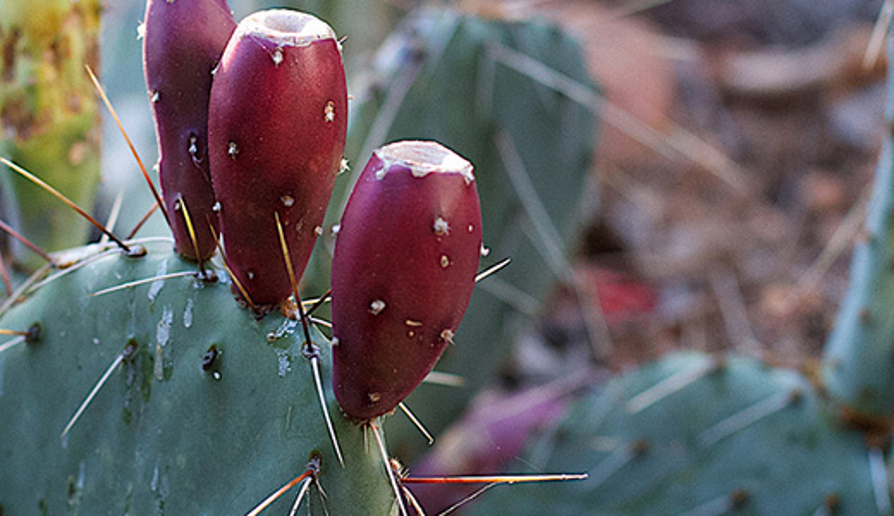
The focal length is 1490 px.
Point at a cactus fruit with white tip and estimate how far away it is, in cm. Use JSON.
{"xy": [401, 272], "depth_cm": 31.5}
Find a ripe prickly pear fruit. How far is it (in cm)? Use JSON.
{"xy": [277, 141], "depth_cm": 33.2}
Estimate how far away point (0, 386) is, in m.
0.432
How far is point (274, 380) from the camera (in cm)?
35.4
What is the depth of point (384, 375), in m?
0.331
